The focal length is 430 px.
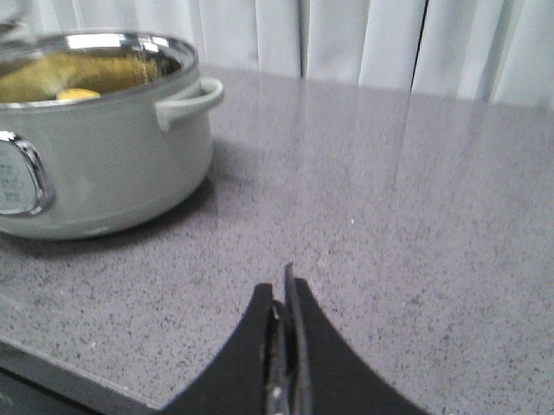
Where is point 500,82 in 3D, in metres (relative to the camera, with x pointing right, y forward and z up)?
(0.353, 0.672, 0.180)

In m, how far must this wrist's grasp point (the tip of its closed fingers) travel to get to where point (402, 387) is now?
0.196

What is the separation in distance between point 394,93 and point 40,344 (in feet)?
2.057

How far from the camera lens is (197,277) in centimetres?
35.4

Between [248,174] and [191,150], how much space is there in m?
0.111

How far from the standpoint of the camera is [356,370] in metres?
0.073

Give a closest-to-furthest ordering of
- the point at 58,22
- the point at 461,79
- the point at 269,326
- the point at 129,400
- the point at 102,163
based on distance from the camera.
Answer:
the point at 269,326
the point at 129,400
the point at 102,163
the point at 461,79
the point at 58,22

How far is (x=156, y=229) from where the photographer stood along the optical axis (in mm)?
409

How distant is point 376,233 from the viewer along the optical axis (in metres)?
0.405

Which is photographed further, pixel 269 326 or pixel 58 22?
pixel 58 22

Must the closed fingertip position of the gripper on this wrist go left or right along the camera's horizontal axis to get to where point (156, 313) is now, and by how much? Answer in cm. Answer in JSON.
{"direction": "left", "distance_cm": 9.2}

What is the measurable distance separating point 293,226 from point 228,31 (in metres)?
0.528

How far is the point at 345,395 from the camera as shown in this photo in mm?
65

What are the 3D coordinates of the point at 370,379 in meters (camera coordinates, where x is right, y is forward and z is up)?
(0.015, 0.070, -0.030)

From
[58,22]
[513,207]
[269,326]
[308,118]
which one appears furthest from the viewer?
[58,22]

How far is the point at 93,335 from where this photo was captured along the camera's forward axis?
306 millimetres

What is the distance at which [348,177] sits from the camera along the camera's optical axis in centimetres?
49.3

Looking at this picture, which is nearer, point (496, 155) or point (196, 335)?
point (196, 335)

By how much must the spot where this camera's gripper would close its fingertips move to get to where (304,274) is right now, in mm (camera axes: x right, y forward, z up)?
(22, 242, -33)

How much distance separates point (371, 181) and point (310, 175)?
0.070 m

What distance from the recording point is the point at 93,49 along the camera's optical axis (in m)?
0.495

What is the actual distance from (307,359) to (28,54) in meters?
0.514

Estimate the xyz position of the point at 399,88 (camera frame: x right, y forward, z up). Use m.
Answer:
(0.215, 0.737, 0.188)

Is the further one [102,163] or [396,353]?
[102,163]

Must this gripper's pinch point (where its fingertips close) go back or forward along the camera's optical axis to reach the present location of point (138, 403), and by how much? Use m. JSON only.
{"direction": "forward", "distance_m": 0.148}

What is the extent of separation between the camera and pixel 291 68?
2.603ft

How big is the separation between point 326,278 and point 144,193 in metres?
0.174
